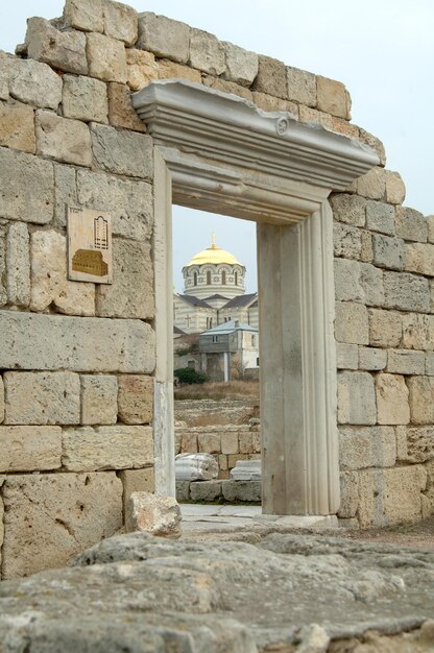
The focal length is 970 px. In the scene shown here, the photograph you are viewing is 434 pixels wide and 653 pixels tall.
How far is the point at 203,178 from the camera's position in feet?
23.6

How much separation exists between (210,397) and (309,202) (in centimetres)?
3514

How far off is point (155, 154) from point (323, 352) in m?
2.21

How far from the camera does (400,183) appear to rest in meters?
9.12

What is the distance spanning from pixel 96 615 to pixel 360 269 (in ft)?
21.2

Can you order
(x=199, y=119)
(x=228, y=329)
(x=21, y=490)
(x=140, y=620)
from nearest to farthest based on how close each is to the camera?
(x=140, y=620) < (x=21, y=490) < (x=199, y=119) < (x=228, y=329)

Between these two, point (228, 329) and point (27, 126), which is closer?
point (27, 126)

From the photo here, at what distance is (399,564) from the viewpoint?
3.30 m

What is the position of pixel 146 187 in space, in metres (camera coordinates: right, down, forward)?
(-0.49, -0.96, 6.73)

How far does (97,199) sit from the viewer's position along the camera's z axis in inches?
253

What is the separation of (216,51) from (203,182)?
1.04 m

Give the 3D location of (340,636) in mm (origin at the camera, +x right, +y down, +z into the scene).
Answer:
(308, 773, 2426)

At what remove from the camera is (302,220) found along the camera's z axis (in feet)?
26.5

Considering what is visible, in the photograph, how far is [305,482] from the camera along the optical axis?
7.75m

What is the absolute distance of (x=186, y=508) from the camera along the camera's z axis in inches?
400

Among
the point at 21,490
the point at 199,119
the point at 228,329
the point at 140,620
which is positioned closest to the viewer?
the point at 140,620

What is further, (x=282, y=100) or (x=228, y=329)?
(x=228, y=329)

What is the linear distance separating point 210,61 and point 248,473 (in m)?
5.16

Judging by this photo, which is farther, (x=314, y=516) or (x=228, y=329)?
(x=228, y=329)

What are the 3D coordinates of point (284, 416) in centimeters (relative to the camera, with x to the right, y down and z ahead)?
(55, 74, 798)

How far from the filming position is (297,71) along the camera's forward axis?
810 cm

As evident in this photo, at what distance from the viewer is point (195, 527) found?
7695 mm

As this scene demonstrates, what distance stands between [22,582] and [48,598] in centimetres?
23
